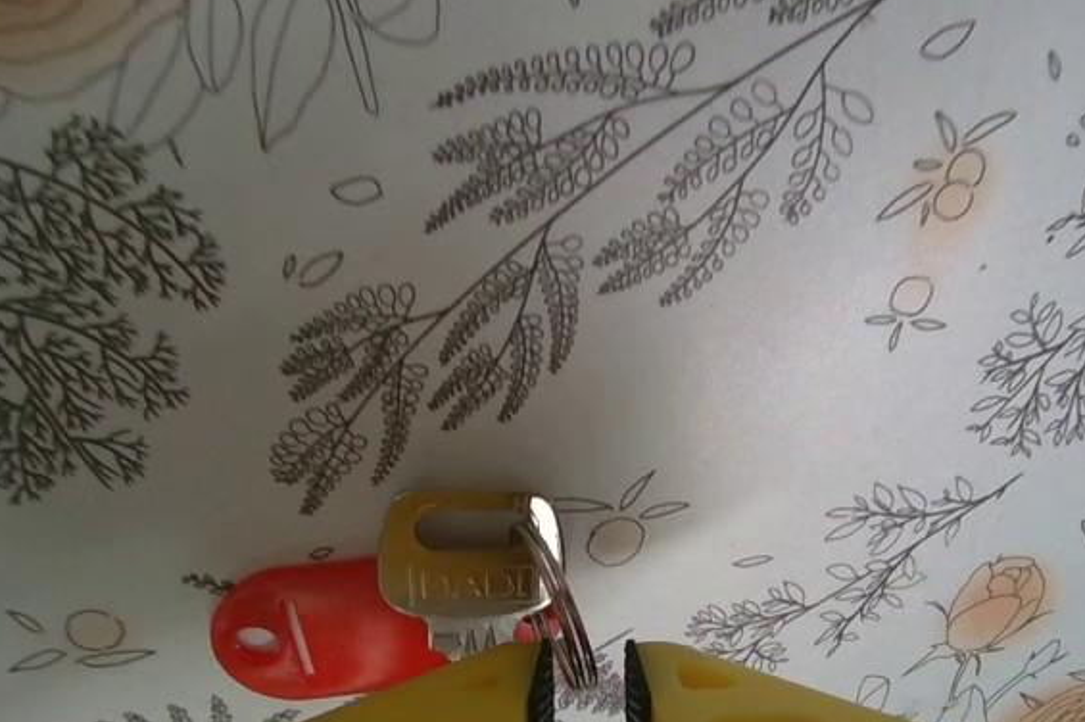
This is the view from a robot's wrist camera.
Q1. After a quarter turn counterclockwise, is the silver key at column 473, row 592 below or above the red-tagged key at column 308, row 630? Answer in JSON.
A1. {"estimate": "above"}

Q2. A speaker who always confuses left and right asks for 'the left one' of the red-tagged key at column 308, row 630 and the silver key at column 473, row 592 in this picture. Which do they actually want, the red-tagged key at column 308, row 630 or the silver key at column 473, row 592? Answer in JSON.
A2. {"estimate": "the silver key"}

